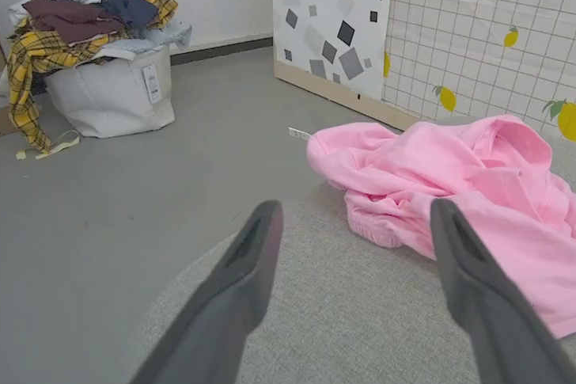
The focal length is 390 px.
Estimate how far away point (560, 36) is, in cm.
85.6
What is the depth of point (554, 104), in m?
0.921
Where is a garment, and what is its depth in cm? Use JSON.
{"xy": [478, 192], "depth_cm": 27.9}
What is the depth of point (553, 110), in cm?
92.8
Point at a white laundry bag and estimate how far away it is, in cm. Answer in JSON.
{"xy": [108, 92], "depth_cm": 108.3}
